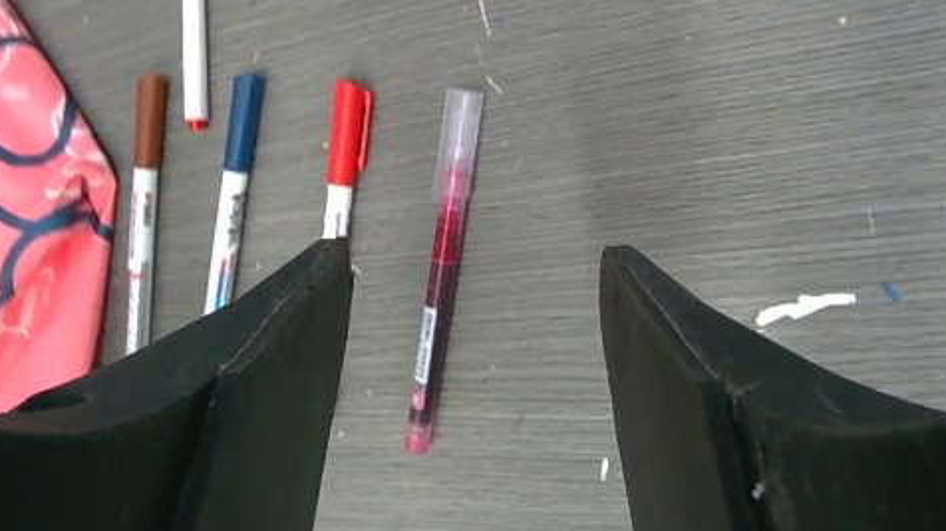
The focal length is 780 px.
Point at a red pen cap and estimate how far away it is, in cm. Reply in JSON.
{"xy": [350, 104], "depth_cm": 30.4}
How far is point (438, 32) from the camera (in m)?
0.30
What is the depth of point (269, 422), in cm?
9.7
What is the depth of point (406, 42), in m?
0.30
